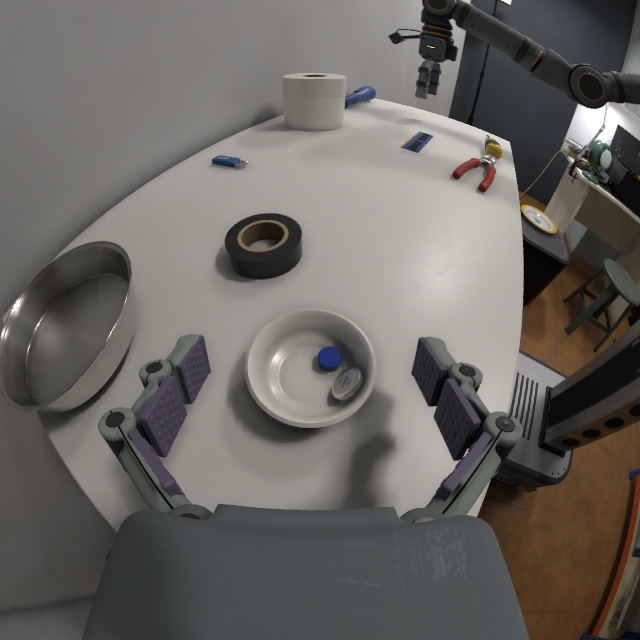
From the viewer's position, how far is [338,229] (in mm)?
249

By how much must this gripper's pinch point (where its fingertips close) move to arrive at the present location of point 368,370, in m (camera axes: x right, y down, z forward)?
(0.030, 0.009, 0.007)

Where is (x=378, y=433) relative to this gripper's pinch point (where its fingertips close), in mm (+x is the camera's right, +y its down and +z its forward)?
(38, 46, 10)

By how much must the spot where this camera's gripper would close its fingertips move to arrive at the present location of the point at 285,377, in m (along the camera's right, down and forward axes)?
(-0.015, 0.016, 0.021)

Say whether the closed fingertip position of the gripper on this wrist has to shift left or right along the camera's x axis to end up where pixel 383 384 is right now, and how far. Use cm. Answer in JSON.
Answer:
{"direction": "right", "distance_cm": 4.3}

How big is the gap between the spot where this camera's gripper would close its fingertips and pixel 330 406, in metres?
0.033

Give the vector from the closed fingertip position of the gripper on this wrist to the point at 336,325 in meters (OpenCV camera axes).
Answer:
(0.014, -0.014, 0.027)

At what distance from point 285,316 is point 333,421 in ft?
0.217

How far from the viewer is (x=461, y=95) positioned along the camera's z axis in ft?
5.614

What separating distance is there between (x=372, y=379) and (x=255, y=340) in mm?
66

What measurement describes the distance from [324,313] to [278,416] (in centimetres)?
6.5

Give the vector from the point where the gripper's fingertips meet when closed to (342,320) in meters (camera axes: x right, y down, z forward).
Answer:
(0.017, -0.017, 0.023)

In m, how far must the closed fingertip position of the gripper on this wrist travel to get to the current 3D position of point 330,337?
0.035

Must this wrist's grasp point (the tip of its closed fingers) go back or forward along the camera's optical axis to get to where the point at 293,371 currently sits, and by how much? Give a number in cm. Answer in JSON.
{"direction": "forward", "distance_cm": 2.4}

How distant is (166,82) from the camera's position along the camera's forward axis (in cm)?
25.0

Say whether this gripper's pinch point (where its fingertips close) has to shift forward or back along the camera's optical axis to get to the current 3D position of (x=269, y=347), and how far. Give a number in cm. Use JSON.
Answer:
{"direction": "forward", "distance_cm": 2.4}

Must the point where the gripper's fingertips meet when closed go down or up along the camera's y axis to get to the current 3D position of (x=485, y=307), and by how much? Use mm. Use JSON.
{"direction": "up", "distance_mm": 28}

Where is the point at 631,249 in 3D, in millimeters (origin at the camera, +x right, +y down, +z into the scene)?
(2233, -505, 1087)

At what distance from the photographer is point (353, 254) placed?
23.0 centimetres

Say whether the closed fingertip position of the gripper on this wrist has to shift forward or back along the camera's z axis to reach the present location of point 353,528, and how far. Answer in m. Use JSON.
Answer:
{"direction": "back", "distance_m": 0.096}
